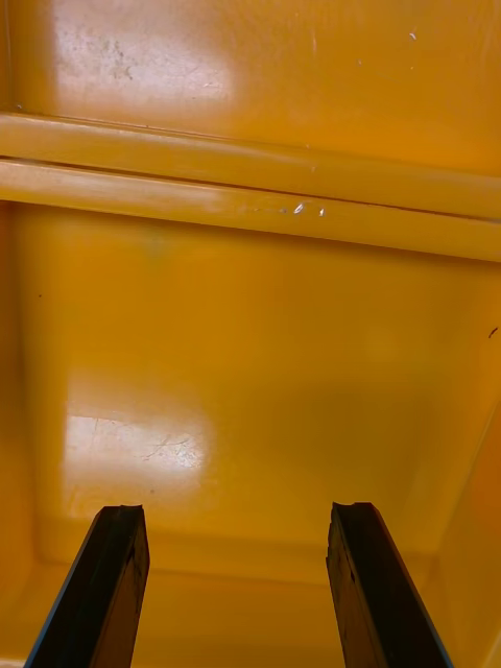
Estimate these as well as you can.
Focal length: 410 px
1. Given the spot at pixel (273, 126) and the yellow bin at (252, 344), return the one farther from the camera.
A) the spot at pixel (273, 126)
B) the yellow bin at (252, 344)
B) the yellow bin at (252, 344)
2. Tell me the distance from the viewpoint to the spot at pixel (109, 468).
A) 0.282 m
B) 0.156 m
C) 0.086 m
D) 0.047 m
A) 0.282 m
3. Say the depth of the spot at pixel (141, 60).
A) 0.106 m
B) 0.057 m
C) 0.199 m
C) 0.199 m
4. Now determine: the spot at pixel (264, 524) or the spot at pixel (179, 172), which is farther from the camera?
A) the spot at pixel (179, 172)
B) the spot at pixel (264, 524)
B) the spot at pixel (264, 524)
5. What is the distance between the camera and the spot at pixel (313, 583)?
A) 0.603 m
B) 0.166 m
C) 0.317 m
C) 0.317 m
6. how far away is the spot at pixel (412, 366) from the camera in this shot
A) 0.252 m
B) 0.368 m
A) 0.252 m
